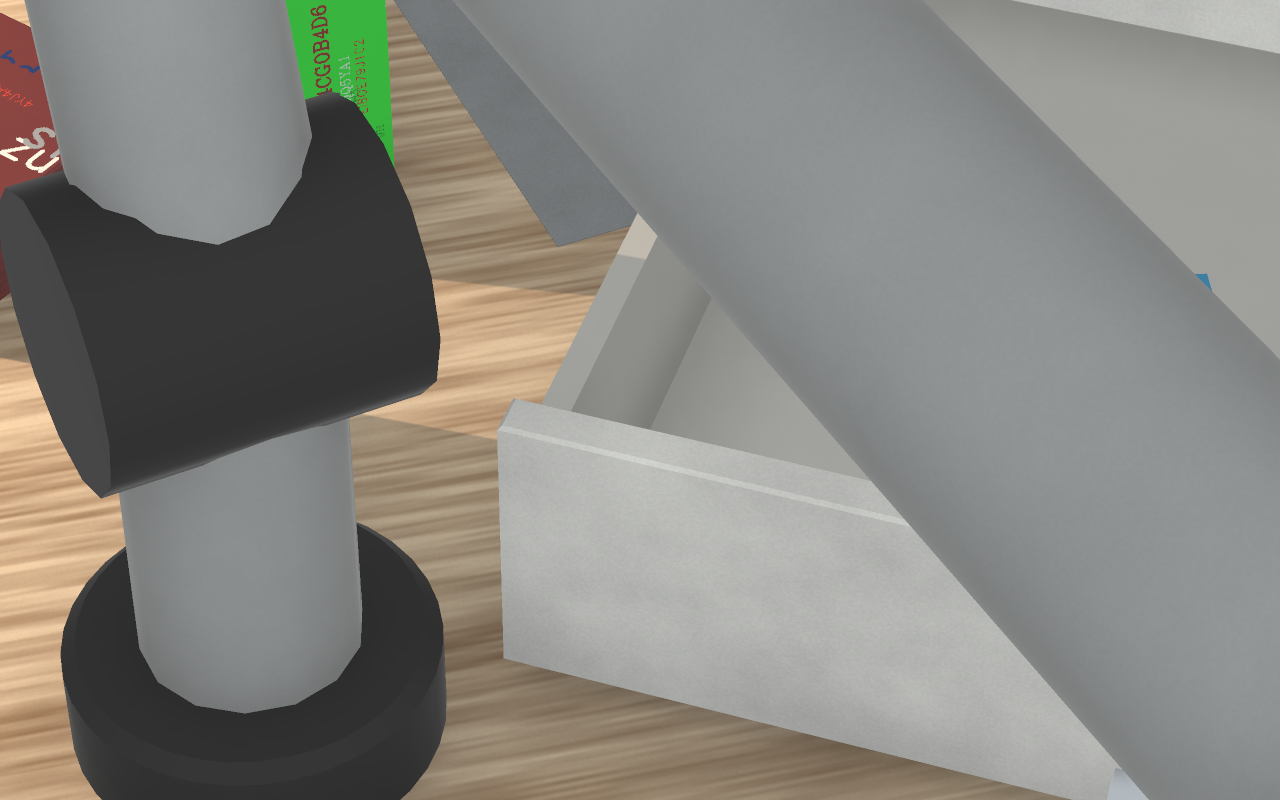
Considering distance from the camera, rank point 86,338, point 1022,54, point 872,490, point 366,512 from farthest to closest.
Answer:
point 1022,54 → point 366,512 → point 872,490 → point 86,338

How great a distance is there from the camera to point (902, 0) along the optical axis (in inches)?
21.83

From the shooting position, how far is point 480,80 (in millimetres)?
1124

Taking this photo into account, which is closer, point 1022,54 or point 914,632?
point 914,632

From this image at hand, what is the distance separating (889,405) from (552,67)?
0.299 feet

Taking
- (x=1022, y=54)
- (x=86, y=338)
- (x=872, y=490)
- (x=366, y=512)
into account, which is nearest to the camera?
(x=86, y=338)

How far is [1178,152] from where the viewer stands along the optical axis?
1.08 metres

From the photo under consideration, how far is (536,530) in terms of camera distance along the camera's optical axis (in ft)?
2.94

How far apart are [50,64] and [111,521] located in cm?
22.4

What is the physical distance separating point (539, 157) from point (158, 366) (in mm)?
325

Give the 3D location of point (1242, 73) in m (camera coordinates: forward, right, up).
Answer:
(1.113, 0.187, 0.102)

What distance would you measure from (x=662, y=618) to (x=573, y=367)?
0.07m

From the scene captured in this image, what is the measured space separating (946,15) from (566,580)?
305mm

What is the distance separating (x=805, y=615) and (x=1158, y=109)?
283mm

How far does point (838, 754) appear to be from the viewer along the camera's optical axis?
0.92 meters

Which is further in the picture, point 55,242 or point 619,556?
point 619,556

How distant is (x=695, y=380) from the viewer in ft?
3.32

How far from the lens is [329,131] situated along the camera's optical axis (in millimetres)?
814

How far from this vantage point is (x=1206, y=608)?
0.48 m

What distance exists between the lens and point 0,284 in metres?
1.04

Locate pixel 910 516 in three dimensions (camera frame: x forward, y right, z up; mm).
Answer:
(527, 40, -17)

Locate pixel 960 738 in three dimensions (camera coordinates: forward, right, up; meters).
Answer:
(0.899, 0.081, -0.085)
